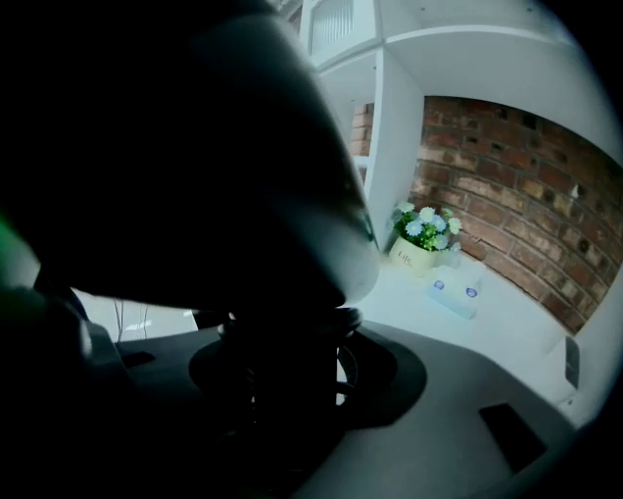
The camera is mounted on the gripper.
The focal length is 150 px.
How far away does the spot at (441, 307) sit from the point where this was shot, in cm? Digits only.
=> 26.1
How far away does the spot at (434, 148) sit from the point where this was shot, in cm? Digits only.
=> 33.3
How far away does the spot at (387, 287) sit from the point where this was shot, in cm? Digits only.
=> 31.8
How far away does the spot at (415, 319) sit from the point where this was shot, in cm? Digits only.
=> 24.6
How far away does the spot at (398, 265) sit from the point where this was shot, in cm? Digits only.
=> 37.9
